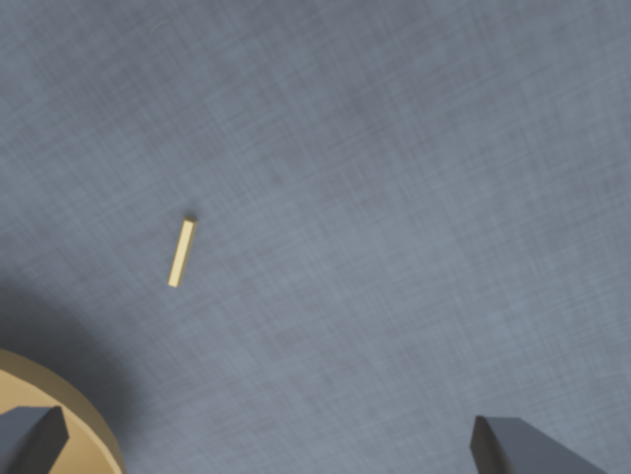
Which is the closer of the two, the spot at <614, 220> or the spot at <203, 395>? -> the spot at <614, 220>
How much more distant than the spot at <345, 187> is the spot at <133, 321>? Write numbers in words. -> thirty-two millimetres
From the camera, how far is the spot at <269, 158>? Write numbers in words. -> one hundred eighty-eight millimetres
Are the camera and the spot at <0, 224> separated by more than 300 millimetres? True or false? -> false
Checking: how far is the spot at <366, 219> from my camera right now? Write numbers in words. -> one hundred ninety-eight millimetres
